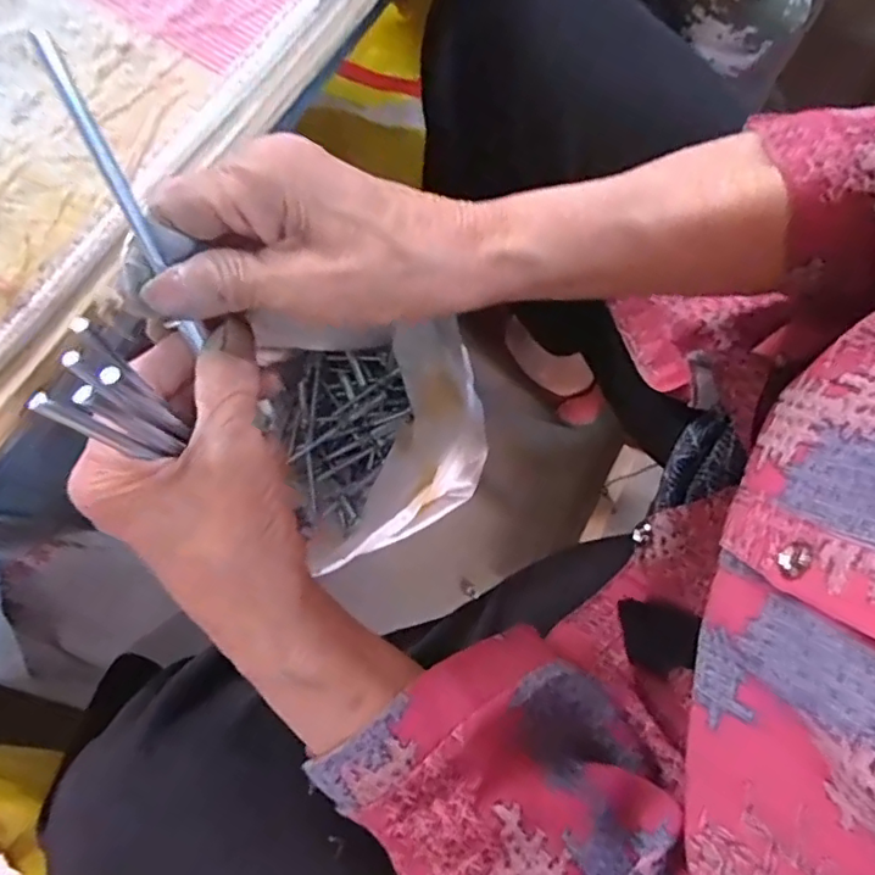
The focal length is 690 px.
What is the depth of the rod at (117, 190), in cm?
23.8
